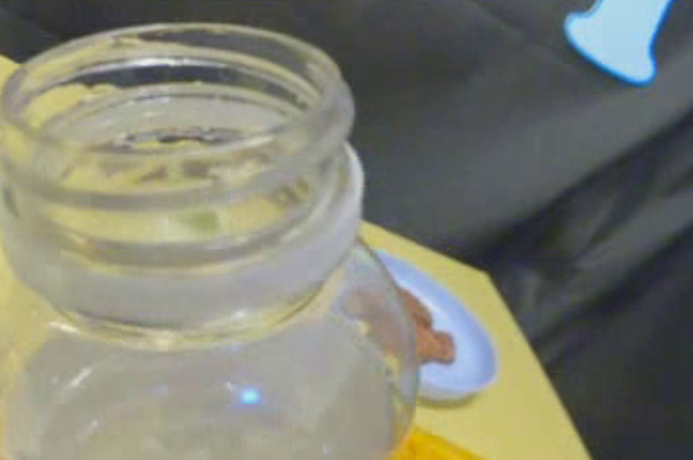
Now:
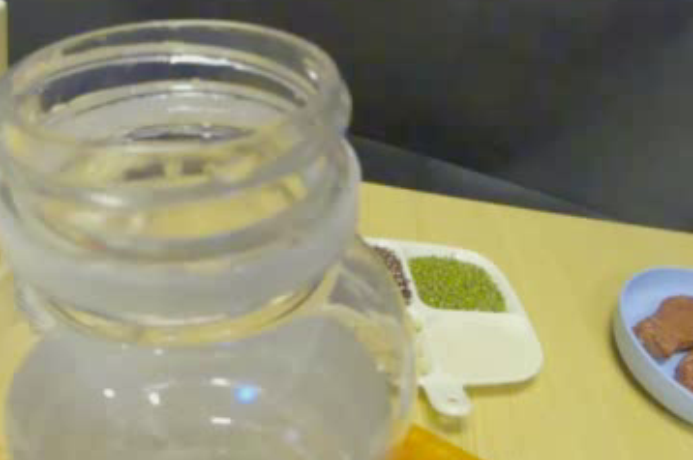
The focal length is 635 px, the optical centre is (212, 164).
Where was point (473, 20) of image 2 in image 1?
[277, 20]
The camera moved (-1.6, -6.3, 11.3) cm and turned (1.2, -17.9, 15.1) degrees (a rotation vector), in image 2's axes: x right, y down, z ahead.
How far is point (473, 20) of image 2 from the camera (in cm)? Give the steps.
Match in image 1: (277, 20)
Lens distortion: too large to triangulate
Estimated depth ≈ 63.2 cm
